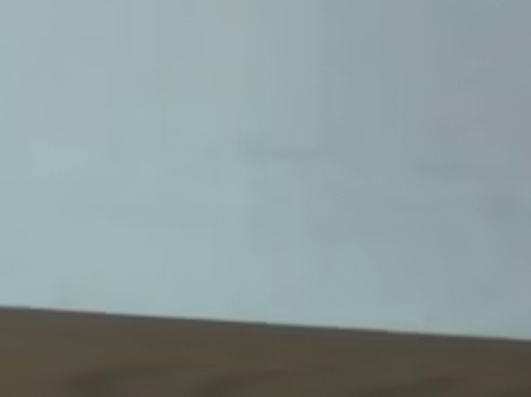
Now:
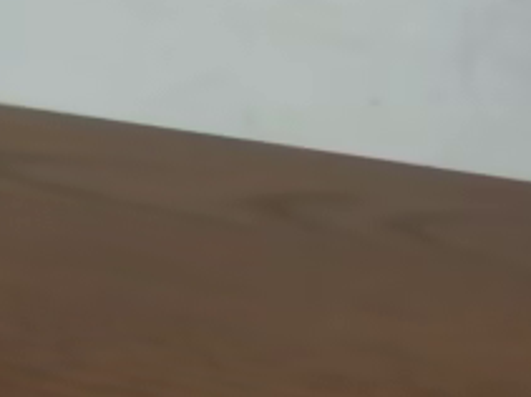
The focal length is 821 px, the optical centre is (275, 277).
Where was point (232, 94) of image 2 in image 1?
[48, 268]
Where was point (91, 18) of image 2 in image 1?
out of view
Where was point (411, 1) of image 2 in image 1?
[209, 178]
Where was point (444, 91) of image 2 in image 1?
[248, 254]
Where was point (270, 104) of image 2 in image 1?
[85, 275]
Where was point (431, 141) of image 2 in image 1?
[242, 299]
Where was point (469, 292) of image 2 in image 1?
out of view
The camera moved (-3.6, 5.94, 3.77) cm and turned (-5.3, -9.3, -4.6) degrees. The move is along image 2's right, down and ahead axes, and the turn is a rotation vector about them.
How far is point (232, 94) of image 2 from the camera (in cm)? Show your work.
In image 1: (48, 268)
Lens distortion: small
With the camera's turn undone = (48, 268) rotated by (5.3, 9.3, 4.6) degrees = (190, 181)
Disparity in y = 181 - 94 = 87 px
Pixels from centre = 181 - 277 = -96 px
Depth = (focal length * move down - pixels from centre * move ahead) / disparity = (821 * 5.94 - (-96) * 3.77) / 87 = (4876.74 - (-361.92)) / 87 = 5238.66 / 87 = 60.2 cm
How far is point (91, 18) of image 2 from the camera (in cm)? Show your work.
In image 1: out of view, so can't triangulate
Estimated depth ~ 57.9 cm
